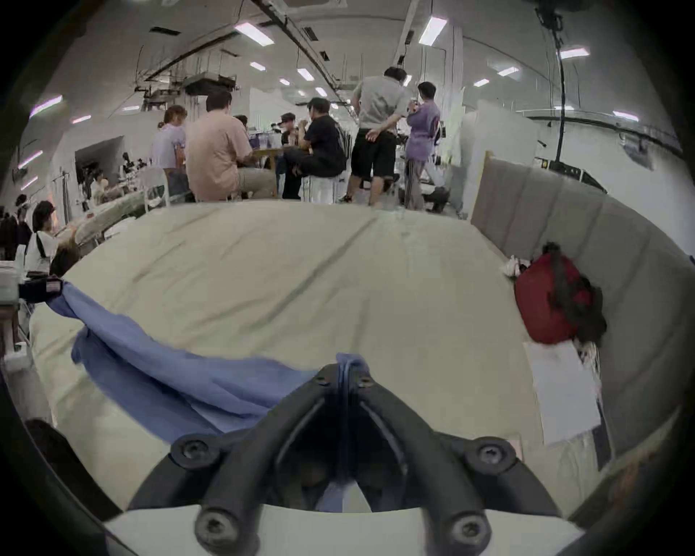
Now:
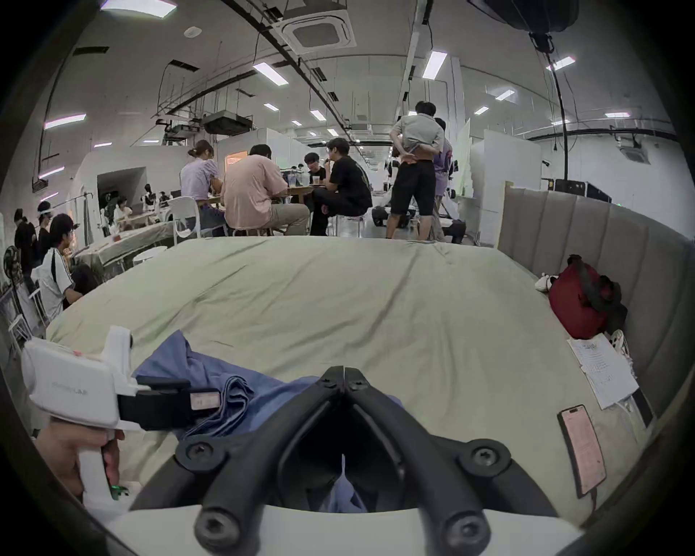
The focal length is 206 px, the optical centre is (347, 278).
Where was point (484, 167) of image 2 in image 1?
[473, 137]
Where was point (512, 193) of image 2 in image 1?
[491, 164]
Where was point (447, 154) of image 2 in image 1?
[434, 119]
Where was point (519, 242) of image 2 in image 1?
[493, 218]
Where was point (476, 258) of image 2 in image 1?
[438, 232]
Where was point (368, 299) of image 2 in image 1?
[292, 274]
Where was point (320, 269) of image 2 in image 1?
[260, 238]
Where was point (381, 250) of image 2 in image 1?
[334, 217]
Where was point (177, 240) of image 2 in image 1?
[148, 209]
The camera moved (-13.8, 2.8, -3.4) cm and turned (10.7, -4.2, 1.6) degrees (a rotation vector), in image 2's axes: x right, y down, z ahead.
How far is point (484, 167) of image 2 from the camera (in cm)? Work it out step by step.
In image 1: (473, 137)
Lens distortion: too large to triangulate
Depth by eye ≈ 225.9 cm
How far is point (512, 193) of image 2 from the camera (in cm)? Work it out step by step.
In image 1: (491, 164)
Lens distortion: too large to triangulate
Depth by eye ≈ 74.4 cm
